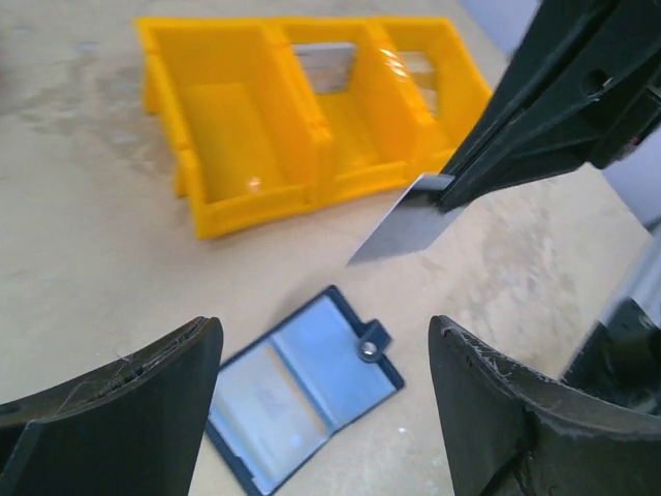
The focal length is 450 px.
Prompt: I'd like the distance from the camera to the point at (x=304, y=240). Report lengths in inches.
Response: 17.1in.

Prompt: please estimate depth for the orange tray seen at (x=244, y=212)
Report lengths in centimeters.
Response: Estimated at 38.0cm.

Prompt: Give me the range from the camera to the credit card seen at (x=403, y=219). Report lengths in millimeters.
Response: Looks like 205mm.

